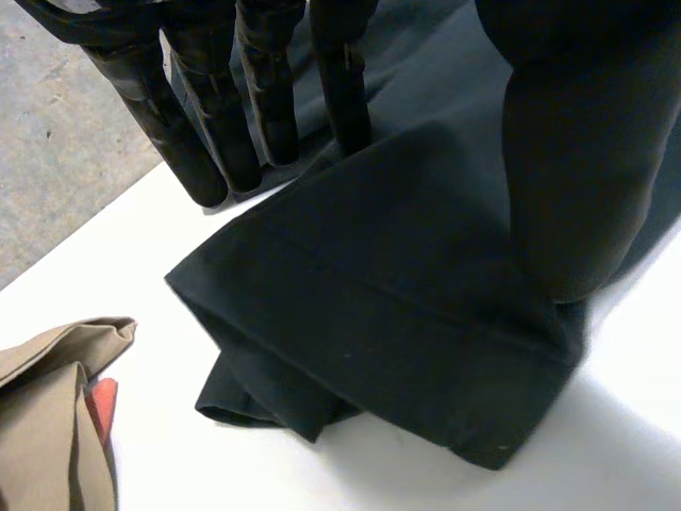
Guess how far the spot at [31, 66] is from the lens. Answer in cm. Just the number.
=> 45.5
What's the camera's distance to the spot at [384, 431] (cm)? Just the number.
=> 13.6
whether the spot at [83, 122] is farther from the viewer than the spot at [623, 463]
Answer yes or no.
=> yes
